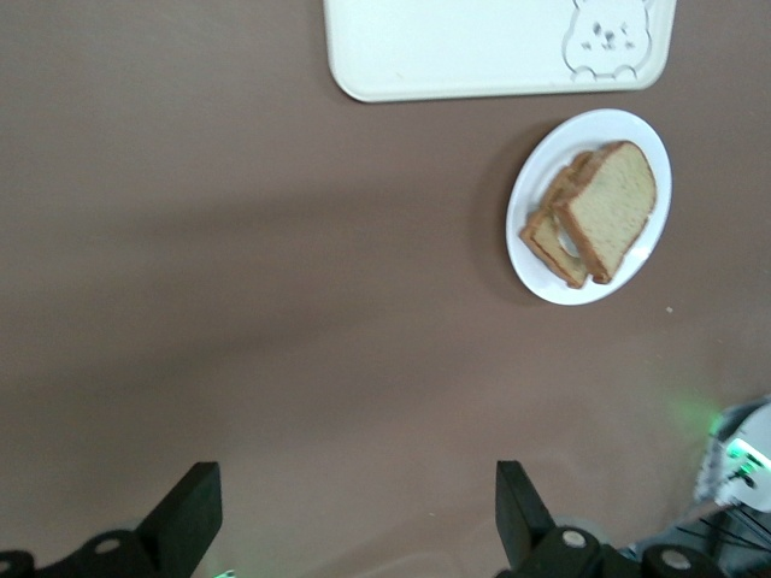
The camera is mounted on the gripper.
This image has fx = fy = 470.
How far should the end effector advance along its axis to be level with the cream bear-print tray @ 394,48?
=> 28.8 centimetres
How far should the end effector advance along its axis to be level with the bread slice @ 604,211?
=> 34.2 centimetres
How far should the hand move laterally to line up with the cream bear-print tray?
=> right by 1.5 centimetres
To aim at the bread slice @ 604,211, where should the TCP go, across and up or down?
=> right by 23.8 centimetres, up by 12.1 centimetres
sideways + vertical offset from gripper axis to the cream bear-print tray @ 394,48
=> right by 1.5 centimetres, up by 26.5 centimetres
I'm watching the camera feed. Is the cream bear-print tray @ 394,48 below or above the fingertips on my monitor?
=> above
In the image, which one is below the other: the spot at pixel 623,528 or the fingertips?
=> the spot at pixel 623,528
